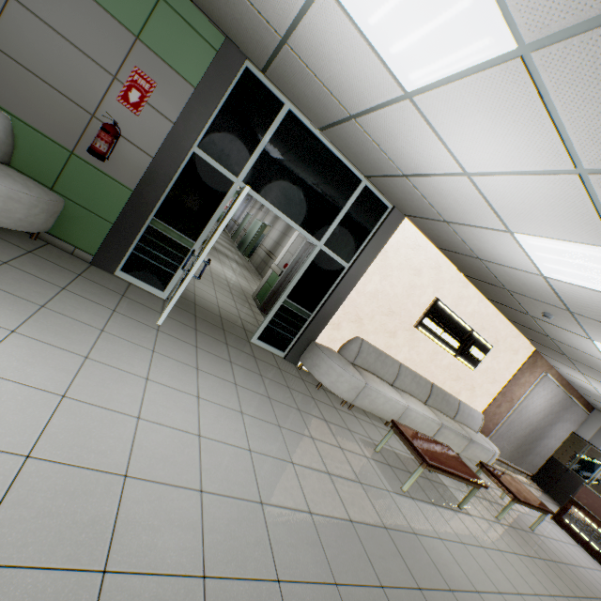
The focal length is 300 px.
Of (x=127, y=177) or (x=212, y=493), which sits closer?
(x=212, y=493)

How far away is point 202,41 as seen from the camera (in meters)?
3.57

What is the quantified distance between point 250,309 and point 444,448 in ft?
15.4

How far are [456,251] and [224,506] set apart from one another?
4.95 metres

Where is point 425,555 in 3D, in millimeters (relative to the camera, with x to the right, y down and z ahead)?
(1236, 2514, 2963)

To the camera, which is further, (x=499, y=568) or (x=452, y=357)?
(x=452, y=357)

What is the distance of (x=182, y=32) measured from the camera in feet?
11.4

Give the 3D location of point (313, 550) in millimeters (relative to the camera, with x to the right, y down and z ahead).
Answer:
(92, 1809, 2172)

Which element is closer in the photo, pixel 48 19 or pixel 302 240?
pixel 48 19

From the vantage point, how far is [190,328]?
4148 millimetres

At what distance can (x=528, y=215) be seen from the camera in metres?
2.96

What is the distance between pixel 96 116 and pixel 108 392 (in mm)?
3222

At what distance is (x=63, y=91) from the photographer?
3.34 m

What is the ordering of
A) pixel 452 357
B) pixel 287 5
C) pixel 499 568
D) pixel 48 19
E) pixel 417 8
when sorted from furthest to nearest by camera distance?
pixel 452 357, pixel 499 568, pixel 48 19, pixel 287 5, pixel 417 8

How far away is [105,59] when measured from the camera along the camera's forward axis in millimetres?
3357

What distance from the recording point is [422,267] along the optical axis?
5762 mm

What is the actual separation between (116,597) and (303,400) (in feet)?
10.5

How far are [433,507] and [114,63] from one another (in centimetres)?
668

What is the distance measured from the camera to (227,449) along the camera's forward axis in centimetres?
254

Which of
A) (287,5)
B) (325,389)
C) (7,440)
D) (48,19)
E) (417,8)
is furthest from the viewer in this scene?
(325,389)

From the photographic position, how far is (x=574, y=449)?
978 cm

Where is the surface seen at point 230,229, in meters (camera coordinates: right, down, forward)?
(-5.37, -5.44, 23.05)

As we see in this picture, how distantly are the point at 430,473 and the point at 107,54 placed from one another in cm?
729
